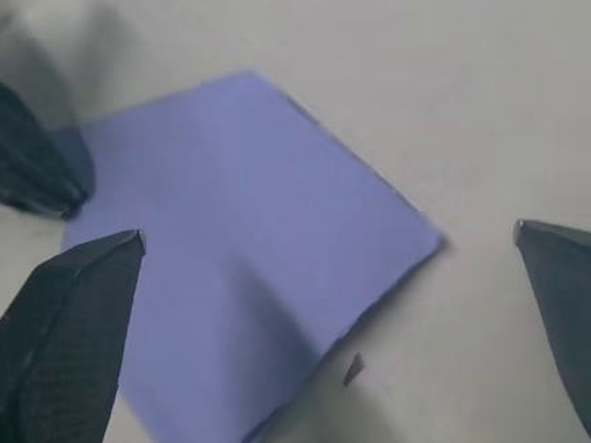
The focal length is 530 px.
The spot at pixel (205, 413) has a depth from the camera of 12 centimeters.
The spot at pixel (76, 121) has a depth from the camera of 19 centimeters.
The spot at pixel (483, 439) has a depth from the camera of 10 centimeters.
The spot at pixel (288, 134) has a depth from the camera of 14 centimeters.
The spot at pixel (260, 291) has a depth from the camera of 13 centimeters.
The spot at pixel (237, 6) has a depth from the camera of 17 centimeters.
